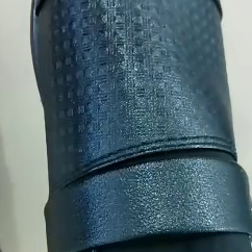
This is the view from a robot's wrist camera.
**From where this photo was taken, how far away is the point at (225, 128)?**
Somewhere near 11.9 centimetres.

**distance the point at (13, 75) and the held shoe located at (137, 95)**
Just about 25.4 centimetres.

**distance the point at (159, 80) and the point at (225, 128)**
Best guess: 2.7 centimetres.

